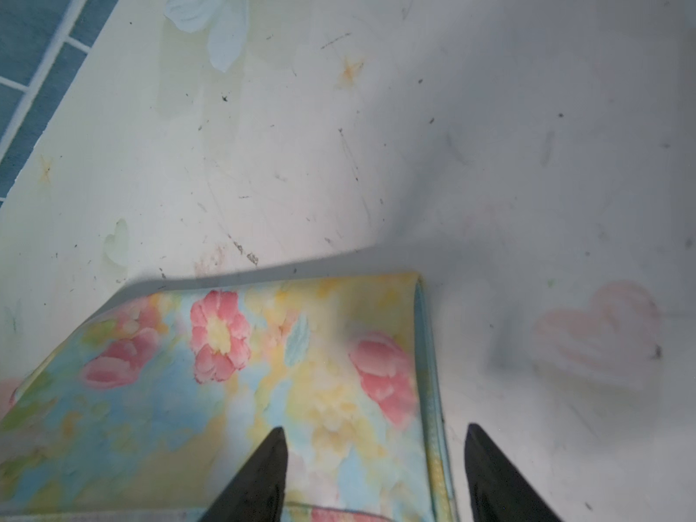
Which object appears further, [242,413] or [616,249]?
[242,413]

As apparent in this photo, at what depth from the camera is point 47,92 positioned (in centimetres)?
30.5

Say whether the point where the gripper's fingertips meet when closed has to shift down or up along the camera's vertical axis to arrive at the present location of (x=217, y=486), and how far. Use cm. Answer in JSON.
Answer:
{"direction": "down", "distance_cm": 4.6}

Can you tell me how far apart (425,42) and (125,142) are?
0.225 metres

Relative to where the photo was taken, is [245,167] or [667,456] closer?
[667,456]

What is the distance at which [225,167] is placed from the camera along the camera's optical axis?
0.184m

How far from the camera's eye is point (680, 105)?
0.286 ft

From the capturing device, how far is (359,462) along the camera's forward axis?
5.21 inches

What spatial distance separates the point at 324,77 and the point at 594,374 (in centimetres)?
16.7

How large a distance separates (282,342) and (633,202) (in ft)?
0.491

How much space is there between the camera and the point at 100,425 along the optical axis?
0.153 metres

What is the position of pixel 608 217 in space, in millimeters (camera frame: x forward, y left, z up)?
(95, -89, 14)

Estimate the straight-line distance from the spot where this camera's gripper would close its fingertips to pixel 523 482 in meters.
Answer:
0.045

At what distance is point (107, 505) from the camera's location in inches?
5.17

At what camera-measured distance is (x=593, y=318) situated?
0.095 metres

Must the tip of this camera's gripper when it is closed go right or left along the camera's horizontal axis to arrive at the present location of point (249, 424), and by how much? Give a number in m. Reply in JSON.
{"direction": "left", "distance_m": 0.057}

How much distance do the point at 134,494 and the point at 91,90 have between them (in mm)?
281

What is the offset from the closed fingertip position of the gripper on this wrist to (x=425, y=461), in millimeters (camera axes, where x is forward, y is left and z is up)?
(26, -26, -24)

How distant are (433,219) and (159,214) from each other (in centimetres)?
18.8

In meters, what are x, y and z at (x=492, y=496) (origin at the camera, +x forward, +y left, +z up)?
(0.067, -0.035, -0.054)

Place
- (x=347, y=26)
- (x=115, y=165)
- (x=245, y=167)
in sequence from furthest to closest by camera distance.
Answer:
(x=115, y=165) → (x=245, y=167) → (x=347, y=26)

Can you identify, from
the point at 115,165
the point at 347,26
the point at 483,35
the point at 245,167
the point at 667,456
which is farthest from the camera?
the point at 115,165

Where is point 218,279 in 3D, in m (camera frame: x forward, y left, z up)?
(0.184, 0.077, -0.011)

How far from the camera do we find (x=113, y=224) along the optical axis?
0.241 m

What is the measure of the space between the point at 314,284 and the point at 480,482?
94mm

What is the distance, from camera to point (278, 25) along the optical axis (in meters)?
0.168
